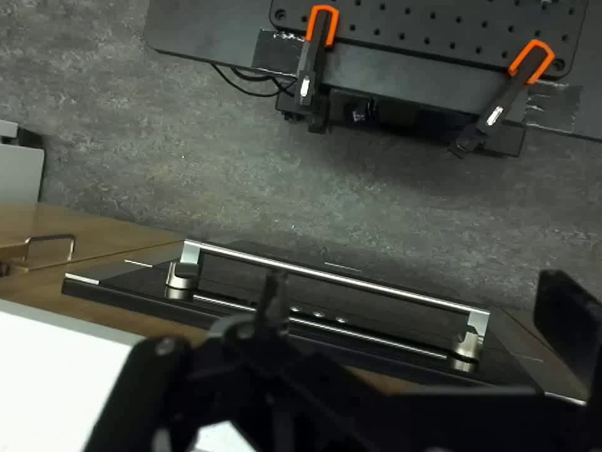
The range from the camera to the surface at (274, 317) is 127 millimeters.
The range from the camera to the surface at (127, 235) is 1049 millimeters.
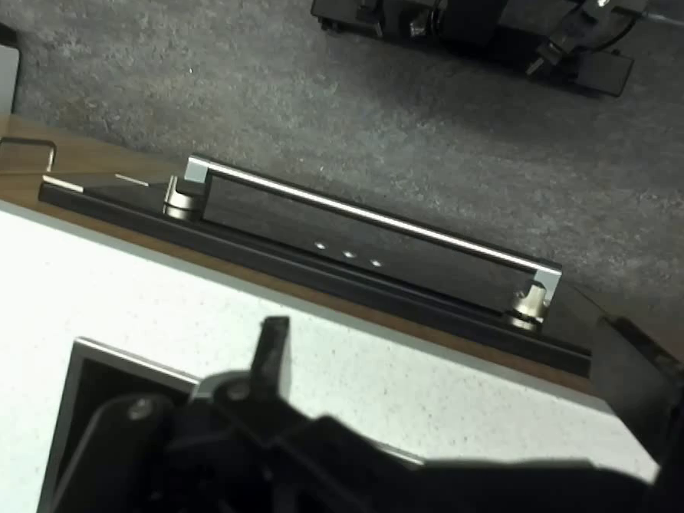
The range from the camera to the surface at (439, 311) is 496 millimeters.
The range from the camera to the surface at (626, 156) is 1160 millimeters.
